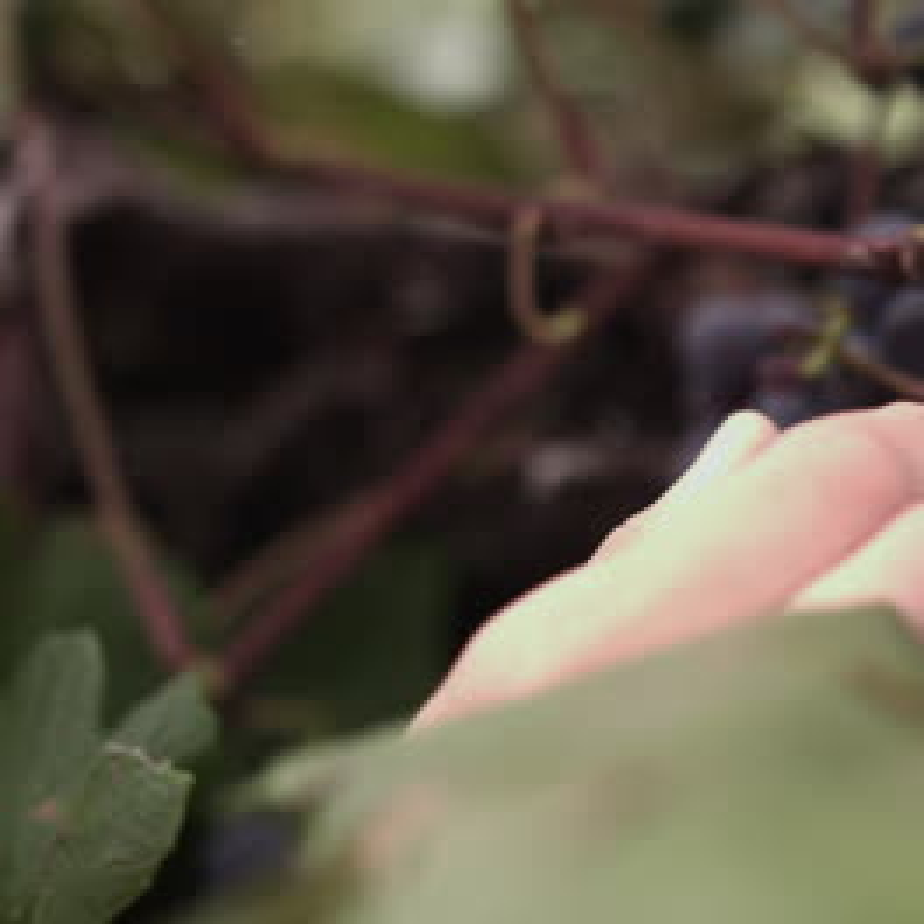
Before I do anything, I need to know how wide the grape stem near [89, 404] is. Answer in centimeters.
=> 0.5
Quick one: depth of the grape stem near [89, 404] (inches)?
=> 13.8
